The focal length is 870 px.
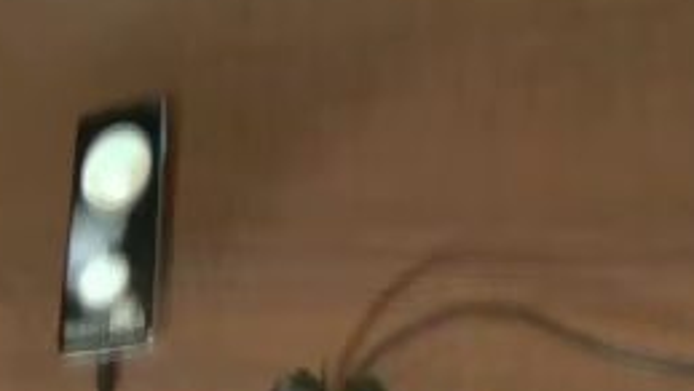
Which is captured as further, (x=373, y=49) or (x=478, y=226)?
(x=373, y=49)

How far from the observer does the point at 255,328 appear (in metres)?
0.51

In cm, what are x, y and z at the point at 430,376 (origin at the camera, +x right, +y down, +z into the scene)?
(4.2, 9.1, 45.8)

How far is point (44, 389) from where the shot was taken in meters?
0.55

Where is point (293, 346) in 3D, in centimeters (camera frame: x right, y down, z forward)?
(-3.0, 8.2, 49.3)

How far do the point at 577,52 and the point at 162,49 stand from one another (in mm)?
288

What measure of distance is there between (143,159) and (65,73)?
0.386ft

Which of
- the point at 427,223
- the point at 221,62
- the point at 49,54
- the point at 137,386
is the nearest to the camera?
the point at 427,223

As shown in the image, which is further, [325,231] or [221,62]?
[221,62]

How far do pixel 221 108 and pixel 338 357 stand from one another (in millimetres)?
185

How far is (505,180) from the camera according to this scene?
47.4 cm

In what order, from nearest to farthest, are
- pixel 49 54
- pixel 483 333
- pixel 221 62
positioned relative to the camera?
pixel 483 333
pixel 221 62
pixel 49 54

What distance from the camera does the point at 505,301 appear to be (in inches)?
17.88

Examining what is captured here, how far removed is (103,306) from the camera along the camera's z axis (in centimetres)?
54.8

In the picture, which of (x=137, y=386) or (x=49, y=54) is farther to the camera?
(x=49, y=54)

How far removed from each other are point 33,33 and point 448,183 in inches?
14.54

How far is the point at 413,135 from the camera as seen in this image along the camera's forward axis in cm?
50.5

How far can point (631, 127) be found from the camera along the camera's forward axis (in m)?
0.46

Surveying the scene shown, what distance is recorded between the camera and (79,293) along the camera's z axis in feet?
1.84

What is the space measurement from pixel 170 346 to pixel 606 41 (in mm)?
306

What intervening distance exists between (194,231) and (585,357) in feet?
0.80

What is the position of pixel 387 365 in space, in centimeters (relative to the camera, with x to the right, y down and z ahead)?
(2.1, 8.8, 46.9)

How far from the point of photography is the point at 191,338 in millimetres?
520
